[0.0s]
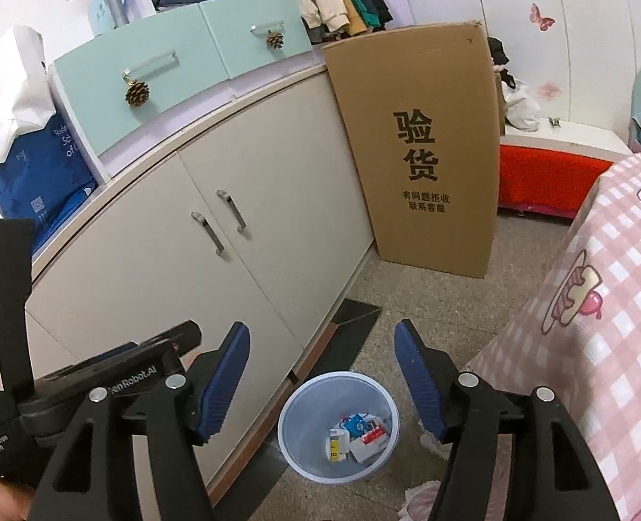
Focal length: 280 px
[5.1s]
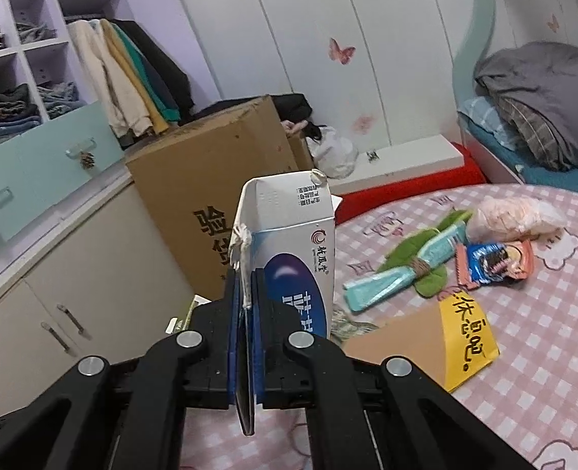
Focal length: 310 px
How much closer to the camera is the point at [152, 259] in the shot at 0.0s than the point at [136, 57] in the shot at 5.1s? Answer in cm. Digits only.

51.6

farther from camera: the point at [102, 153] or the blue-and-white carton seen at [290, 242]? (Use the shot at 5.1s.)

point at [102, 153]

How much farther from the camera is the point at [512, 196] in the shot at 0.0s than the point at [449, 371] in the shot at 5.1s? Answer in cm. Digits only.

78.1

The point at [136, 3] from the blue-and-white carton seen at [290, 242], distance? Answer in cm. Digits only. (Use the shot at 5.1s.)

159.8

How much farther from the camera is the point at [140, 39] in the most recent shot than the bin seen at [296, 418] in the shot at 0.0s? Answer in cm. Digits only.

47.8

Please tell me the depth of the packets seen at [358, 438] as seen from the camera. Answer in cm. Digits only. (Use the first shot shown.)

61.4

